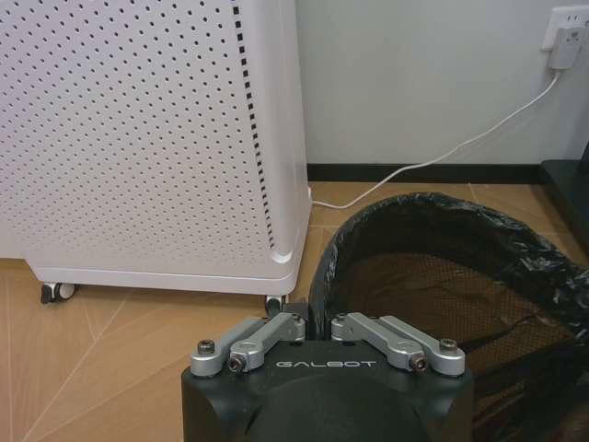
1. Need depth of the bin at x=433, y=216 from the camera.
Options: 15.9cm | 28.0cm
28.0cm
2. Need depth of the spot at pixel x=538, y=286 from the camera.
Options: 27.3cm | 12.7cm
27.3cm
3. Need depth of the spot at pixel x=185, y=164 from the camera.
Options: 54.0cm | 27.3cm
54.0cm
